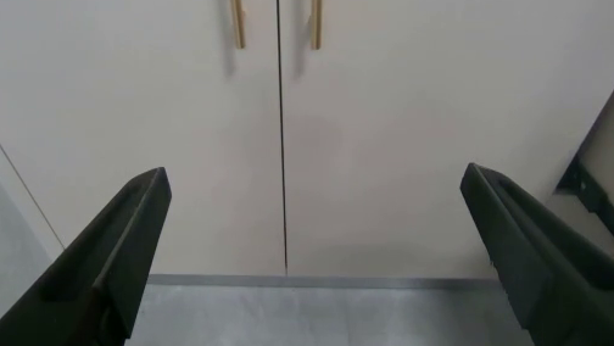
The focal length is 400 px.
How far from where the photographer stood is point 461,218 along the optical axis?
64.5 cm

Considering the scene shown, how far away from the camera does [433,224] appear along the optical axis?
0.65m

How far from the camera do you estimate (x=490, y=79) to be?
502 millimetres

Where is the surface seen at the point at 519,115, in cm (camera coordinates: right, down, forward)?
(27.4, -7.4, 52.9)

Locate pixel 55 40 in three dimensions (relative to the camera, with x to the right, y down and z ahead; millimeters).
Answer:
(-310, -163, 483)

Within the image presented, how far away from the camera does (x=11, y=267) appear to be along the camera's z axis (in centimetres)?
64.6

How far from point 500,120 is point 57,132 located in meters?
0.62

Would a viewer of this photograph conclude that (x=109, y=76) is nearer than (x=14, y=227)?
Yes

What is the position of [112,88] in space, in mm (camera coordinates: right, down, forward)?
(-258, -112, 521)

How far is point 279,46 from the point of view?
488mm

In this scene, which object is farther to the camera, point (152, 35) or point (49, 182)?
point (49, 182)

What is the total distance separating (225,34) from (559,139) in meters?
0.46

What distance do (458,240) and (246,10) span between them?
49.1 cm

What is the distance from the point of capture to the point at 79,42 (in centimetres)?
48.3

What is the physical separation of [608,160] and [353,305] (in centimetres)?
49.1

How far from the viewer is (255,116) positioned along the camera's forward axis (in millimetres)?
542

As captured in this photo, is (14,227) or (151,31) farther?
(14,227)

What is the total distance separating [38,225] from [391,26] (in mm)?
680

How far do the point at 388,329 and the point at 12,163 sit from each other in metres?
0.72

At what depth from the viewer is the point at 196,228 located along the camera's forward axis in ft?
2.25

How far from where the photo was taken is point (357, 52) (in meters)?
0.48
